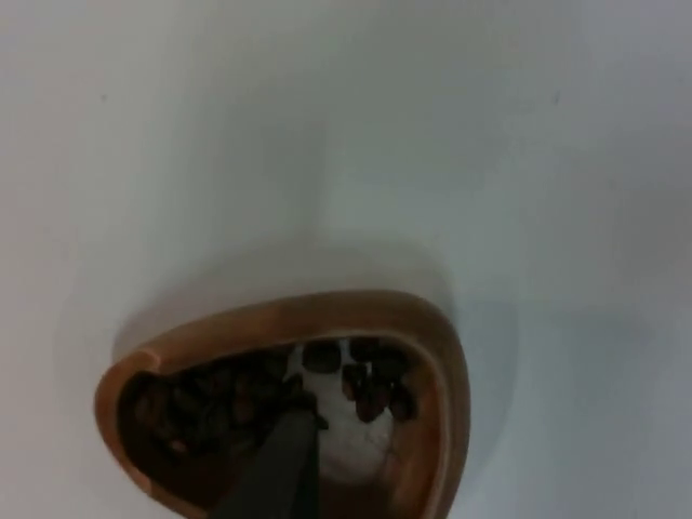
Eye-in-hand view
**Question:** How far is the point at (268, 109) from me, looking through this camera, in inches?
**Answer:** 6.9 inches.

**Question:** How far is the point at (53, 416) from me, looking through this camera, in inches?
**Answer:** 7.5 inches.

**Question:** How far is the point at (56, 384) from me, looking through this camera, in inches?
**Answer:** 7.4 inches.

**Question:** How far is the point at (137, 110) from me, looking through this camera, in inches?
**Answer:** 6.9 inches.

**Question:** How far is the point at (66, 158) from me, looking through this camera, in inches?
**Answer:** 7.0 inches.

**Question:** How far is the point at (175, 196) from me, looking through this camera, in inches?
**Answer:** 7.0 inches.

